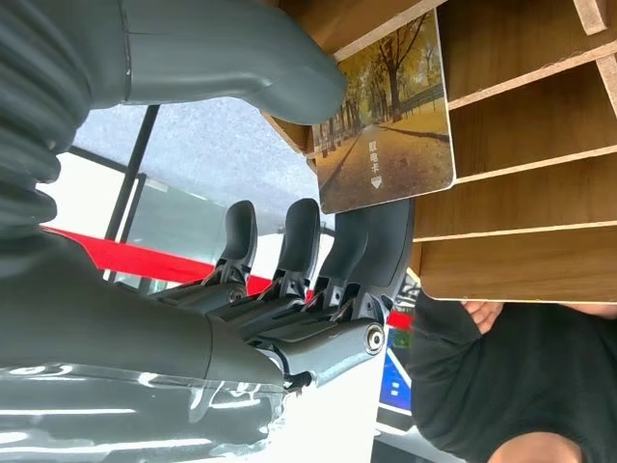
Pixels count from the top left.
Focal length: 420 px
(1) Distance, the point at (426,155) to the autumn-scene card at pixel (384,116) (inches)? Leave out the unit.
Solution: 0.7
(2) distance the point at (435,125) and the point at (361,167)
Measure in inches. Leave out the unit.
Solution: 1.0
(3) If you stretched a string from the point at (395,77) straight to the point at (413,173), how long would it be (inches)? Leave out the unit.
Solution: 1.0
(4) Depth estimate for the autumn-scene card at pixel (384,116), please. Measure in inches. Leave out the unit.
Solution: 4.3
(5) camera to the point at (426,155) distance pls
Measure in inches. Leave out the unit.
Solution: 3.9
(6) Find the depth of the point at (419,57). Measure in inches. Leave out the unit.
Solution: 3.9
